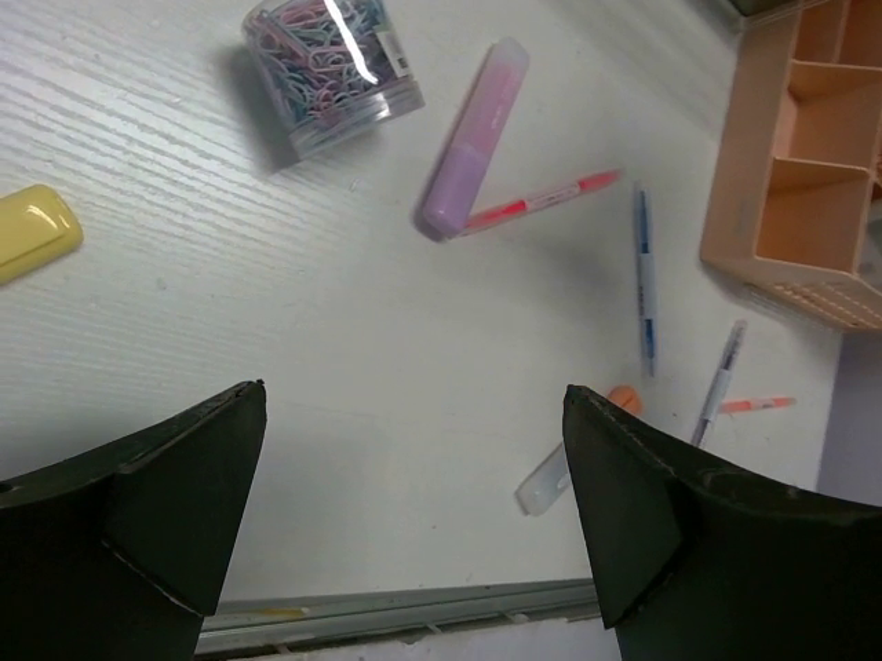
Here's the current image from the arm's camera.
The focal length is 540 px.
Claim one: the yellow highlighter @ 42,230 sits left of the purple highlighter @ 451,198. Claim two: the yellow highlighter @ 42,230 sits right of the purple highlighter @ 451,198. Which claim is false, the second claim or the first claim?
the second claim
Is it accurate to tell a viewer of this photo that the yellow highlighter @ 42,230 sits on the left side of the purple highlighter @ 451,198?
yes
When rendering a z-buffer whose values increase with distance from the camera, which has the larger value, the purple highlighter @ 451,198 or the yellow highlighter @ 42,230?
the purple highlighter
